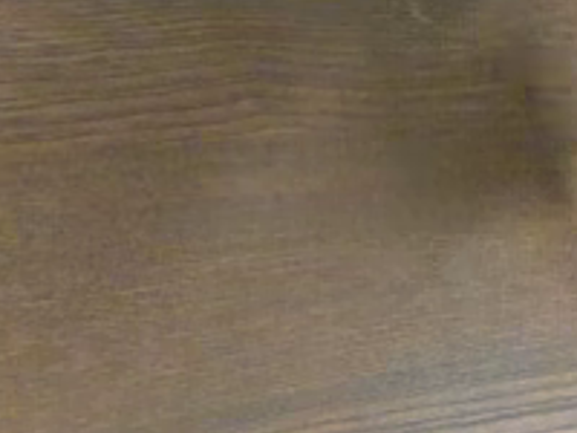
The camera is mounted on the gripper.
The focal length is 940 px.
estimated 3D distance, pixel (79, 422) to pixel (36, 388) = 2.2 cm
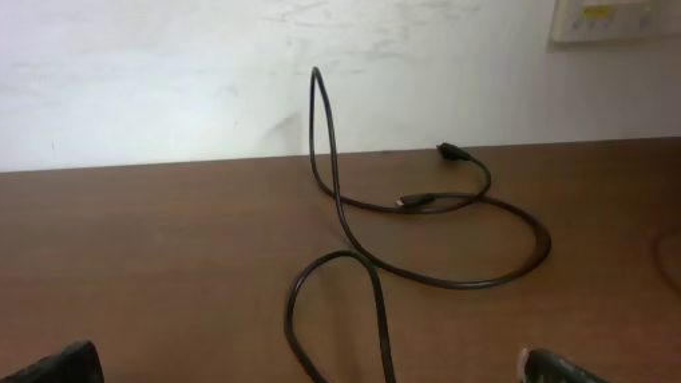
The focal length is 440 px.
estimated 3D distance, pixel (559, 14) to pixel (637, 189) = 23.4 cm
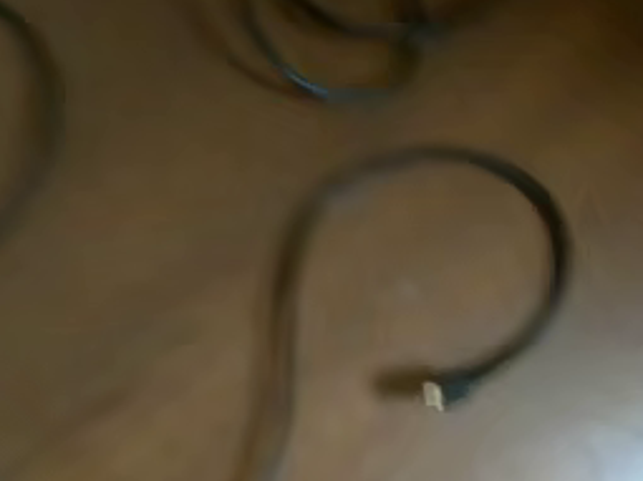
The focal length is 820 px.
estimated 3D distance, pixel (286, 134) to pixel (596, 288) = 18.5 cm
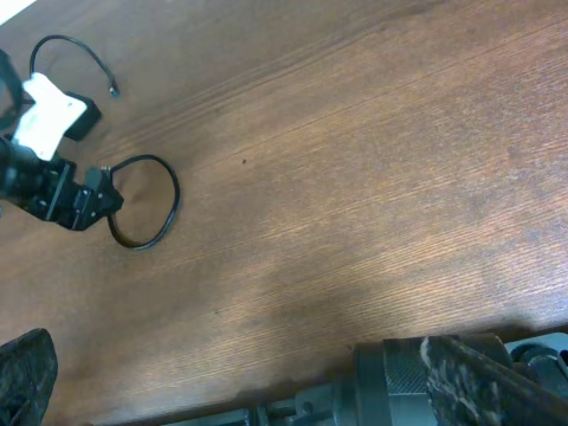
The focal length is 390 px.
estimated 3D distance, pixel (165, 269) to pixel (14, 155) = 18.5 cm
